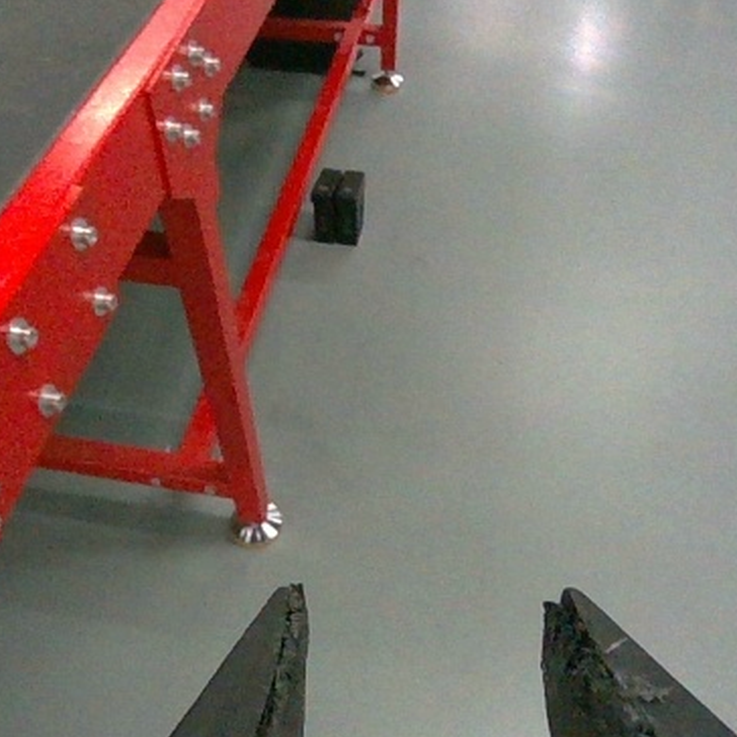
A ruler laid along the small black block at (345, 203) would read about 0.5 feet.
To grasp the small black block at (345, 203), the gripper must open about 0.3 feet.
